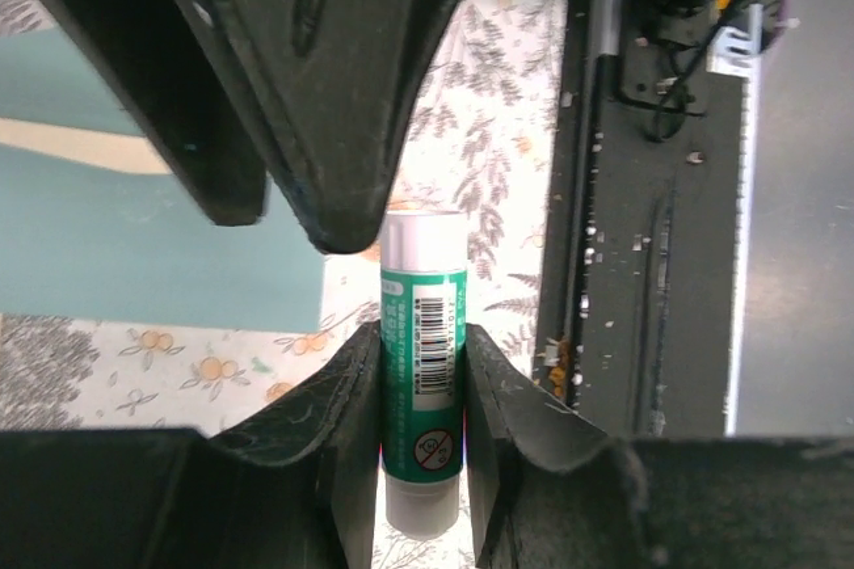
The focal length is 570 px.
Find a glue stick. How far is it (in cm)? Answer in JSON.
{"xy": [423, 240], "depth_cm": 11.8}
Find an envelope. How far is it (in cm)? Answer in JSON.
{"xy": [33, 232], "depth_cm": 30.0}
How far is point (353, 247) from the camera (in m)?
0.096
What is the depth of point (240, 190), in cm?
12.0
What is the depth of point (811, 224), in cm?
42.6
